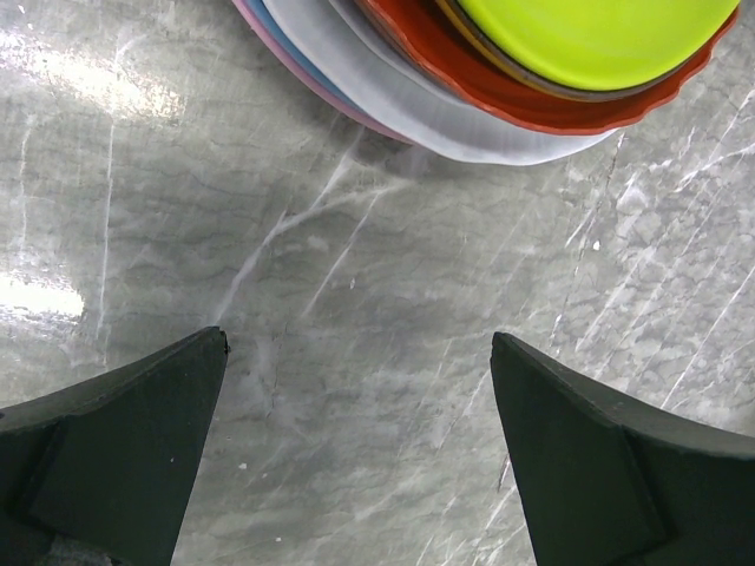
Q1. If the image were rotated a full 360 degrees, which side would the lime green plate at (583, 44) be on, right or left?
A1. Right.

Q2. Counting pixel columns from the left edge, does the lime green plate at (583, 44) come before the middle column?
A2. No.

